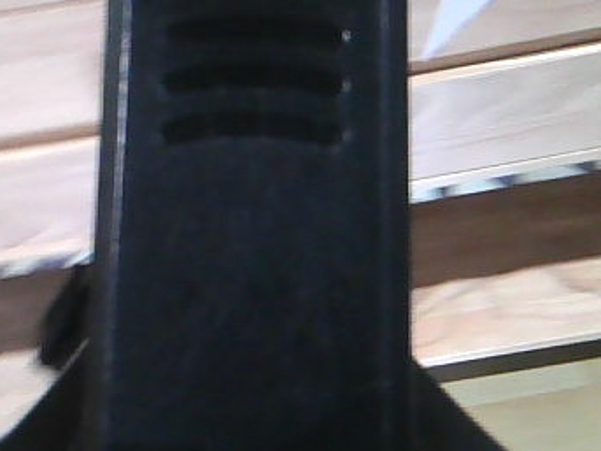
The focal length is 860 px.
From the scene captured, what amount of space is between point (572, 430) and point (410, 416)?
4.028 feet

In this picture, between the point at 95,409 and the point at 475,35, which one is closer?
the point at 95,409

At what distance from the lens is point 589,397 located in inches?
49.93

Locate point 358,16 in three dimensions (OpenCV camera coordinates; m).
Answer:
(0.006, -0.023, 0.096)

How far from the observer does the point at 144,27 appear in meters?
0.094

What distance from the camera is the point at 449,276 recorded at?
4.342ft

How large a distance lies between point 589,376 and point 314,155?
4.211 ft

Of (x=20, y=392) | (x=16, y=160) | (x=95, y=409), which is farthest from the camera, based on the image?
(x=20, y=392)

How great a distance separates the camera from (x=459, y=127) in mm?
907

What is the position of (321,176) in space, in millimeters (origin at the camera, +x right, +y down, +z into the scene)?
(2, -5, 93)

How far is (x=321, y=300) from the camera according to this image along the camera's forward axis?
3.60 inches

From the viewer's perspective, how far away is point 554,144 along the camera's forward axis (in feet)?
3.112

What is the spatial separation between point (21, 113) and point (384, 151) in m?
0.761

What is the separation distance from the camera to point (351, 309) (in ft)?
0.300

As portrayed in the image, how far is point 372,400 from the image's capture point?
0.090 metres

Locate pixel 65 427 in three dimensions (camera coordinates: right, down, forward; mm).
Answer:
(-24, 21, 90)

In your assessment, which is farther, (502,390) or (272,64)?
(502,390)

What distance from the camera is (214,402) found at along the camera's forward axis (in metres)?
0.089

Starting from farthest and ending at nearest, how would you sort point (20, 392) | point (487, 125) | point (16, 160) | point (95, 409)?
point (20, 392)
point (487, 125)
point (16, 160)
point (95, 409)

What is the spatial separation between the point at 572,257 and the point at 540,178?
142mm

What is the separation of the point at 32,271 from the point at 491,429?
2.387ft

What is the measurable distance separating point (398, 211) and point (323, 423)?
0.078ft

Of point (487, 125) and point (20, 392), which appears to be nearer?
point (487, 125)
